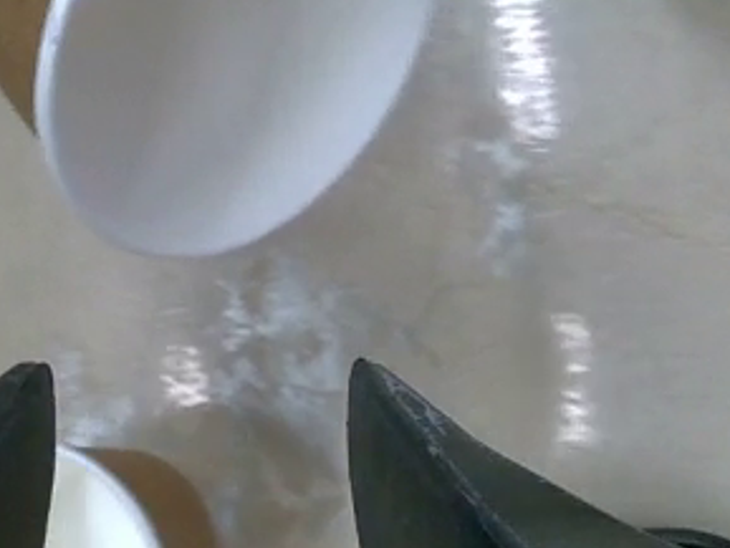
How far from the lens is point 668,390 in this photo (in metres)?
0.325

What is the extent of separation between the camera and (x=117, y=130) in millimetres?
169

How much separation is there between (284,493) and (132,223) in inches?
7.01

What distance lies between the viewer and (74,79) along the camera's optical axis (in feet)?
0.506

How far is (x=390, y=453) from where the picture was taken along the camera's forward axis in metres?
0.113

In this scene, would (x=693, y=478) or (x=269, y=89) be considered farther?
(x=693, y=478)

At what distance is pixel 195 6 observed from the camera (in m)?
0.170

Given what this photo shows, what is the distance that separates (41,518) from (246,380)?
211 millimetres

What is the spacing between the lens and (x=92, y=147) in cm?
16.6

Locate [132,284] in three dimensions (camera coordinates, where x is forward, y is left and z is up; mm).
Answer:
(351, 84, -4)

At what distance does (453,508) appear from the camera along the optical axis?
0.298 ft

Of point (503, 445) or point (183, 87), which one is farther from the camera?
point (503, 445)

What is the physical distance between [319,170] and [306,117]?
12 millimetres

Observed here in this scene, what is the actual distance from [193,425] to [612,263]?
149 millimetres

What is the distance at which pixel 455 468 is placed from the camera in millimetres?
102

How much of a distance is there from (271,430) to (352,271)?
61mm

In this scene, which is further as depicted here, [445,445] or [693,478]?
[693,478]

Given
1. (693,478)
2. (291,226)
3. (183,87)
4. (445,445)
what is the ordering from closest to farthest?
(445,445) → (183,87) → (693,478) → (291,226)

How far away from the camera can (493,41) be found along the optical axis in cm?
34.1

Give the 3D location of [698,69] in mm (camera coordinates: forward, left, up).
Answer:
(332, -104, 65)

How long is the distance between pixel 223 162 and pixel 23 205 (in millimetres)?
193

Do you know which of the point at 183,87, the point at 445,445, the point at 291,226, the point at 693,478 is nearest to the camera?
the point at 445,445

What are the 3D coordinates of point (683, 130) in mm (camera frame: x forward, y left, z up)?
(331, -99, 45)
